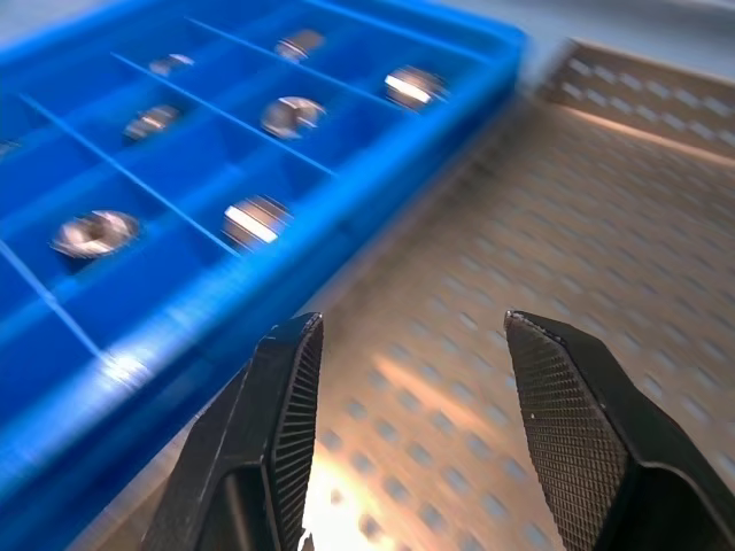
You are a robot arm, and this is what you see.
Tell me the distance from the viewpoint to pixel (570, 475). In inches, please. 2.8 inches
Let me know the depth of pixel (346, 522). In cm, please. 16.4 centimetres
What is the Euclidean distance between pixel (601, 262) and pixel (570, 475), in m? 0.197 metres
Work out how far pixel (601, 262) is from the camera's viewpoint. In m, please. 0.240 metres
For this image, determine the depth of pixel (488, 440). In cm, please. 18.1 centimetres
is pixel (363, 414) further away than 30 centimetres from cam No
